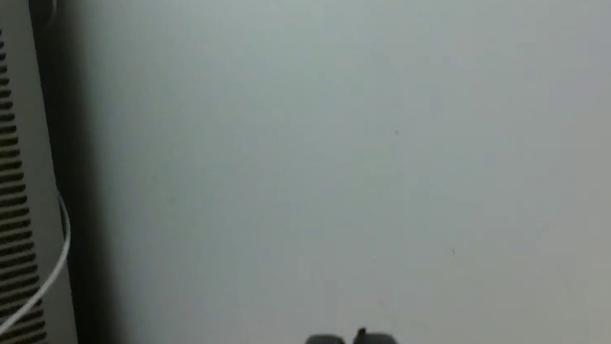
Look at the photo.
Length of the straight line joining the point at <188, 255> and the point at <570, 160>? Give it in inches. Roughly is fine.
22
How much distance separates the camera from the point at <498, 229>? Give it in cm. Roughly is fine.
67
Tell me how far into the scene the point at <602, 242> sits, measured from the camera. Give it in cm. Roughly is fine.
61
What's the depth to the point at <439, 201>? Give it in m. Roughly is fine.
0.71
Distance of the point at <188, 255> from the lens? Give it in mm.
995
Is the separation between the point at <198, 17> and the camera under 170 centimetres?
Yes.
